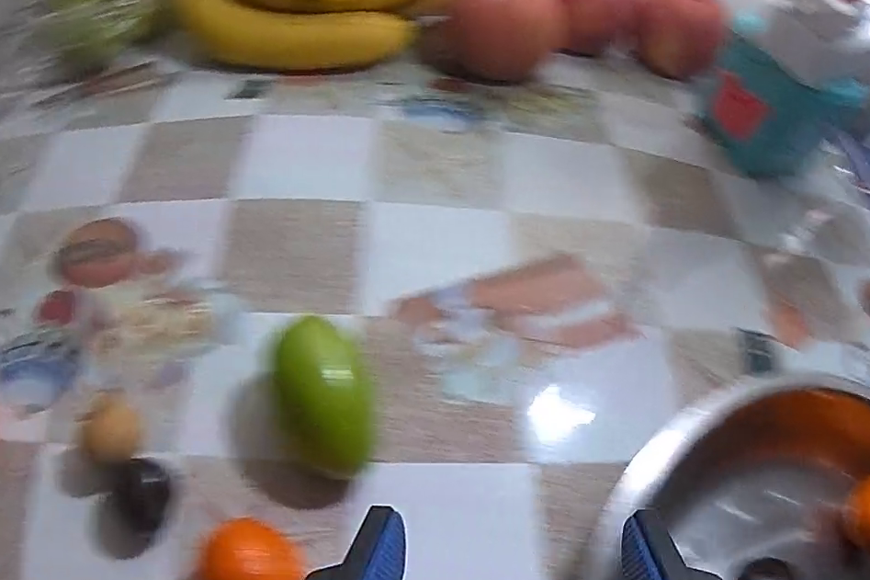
Someone behind the camera has a finger on the green mango. Should I tell them to slide it right or left to reach the dark fruit near x=142, y=493? left
In the horizontal range covered by the dark fruit near x=142, y=493 and the green mango, is the dark fruit near x=142, y=493 at the right or left end? left
If the screen darkens row by row starting at the top, which of the green mango or the dark fruit near x=142, y=493 goes dark first? the green mango
